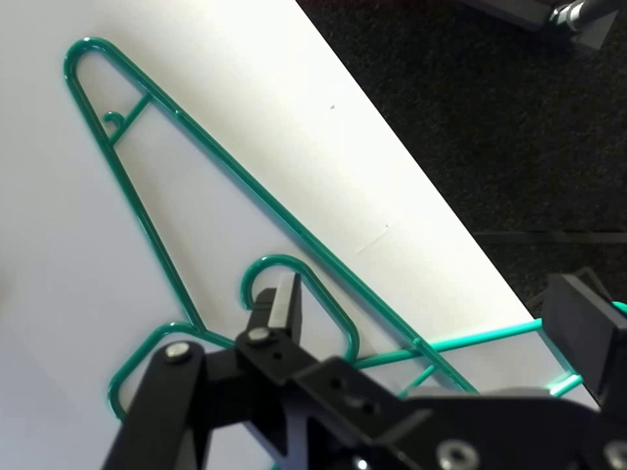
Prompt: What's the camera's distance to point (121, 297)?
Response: I'd estimate 368 mm.

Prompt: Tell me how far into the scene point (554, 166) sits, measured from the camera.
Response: I'd say 1032 mm.

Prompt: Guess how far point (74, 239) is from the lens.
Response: Roughly 361 mm.

